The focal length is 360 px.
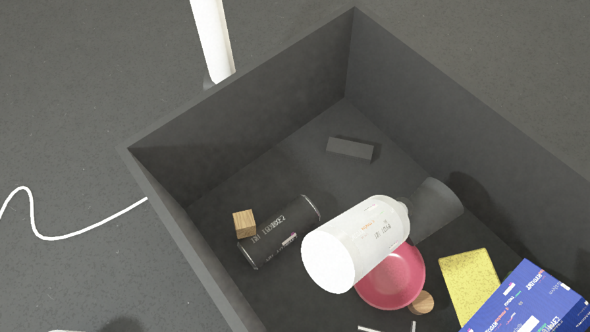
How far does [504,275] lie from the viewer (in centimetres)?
55.6

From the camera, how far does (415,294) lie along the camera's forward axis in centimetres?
50.4

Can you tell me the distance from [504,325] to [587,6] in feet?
2.65

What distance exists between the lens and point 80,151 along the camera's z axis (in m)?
0.70

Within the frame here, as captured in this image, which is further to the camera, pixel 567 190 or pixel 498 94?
pixel 498 94

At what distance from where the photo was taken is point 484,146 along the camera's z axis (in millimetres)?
487

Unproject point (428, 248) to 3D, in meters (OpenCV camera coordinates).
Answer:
(0.216, 0.134, 0.581)

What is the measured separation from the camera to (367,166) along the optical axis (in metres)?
0.65

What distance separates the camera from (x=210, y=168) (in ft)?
1.95

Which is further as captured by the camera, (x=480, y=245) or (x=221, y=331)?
(x=480, y=245)

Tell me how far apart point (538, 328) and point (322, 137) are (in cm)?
43.6

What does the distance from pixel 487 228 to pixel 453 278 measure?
0.16 meters

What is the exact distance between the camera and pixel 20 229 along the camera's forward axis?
0.63 meters

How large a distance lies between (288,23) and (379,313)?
0.64 meters

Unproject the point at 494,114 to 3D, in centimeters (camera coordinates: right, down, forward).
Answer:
(24.5, -6.4, 44.2)

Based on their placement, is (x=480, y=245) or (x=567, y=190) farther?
(x=480, y=245)

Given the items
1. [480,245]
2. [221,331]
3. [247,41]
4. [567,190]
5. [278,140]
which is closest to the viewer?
[567,190]

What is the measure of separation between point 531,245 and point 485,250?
102 millimetres

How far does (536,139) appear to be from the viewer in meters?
0.42

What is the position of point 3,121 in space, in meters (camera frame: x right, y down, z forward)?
(-0.605, -0.092, 0.746)

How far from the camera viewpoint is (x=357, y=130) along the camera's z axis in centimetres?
69.0

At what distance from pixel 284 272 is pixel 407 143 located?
12.15 inches

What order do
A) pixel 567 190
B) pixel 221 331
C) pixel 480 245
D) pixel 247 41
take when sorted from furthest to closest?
pixel 247 41, pixel 480 245, pixel 221 331, pixel 567 190
